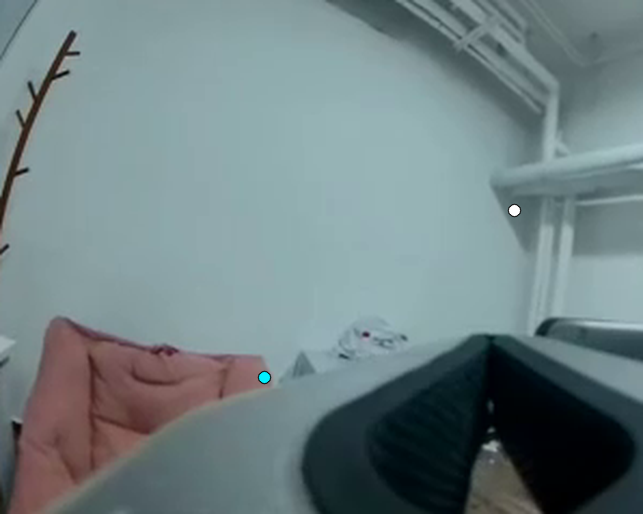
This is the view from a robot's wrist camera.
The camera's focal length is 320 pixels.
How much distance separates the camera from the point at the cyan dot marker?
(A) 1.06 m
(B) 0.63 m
(A)
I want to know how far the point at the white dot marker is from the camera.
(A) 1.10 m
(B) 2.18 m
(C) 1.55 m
(B)
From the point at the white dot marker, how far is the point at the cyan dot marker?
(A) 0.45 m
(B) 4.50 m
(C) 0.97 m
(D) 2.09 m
(D)
